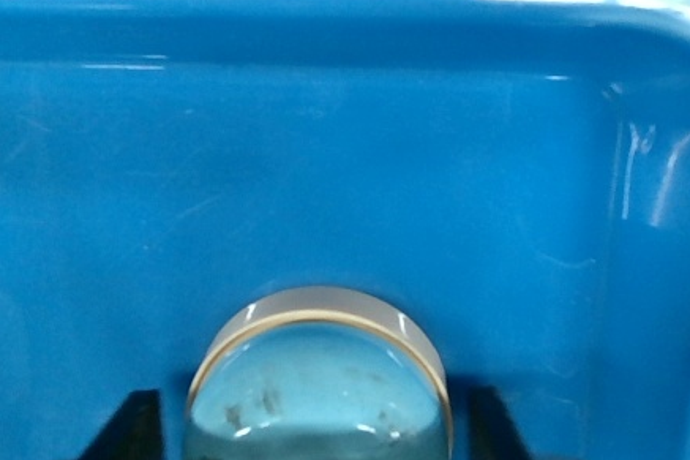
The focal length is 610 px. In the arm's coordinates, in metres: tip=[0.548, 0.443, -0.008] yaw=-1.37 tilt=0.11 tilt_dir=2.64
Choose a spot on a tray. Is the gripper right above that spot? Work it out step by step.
Tray: at (117, 135)
Going straight down, the gripper lands at: (314, 406)
Gap right in the image ≈ -0.043 m
Gap up in the image ≈ 0.074 m
Image right, in the arm's axes = (cos(yaw), sin(yaw)) = (cos(-1.37), sin(-1.37)) = (0.199, -0.980)
Image up, in the arm's axes = (-sin(yaw), cos(yaw)) = (0.980, 0.199)
Move = gap right · image right + gap up · image up = -0.043 · (0.199, -0.980) + 0.074 · (0.980, 0.199) = (0.064, 0.057) m
New position = tip + move = (0.548, 0.443) + (0.064, 0.057) = (0.612, 0.500) m
Length of the move = √(0.064² + 0.057²) = 0.086 m
Lined up (within 0.02 m)? 0.086 ≥ 0.02, so no
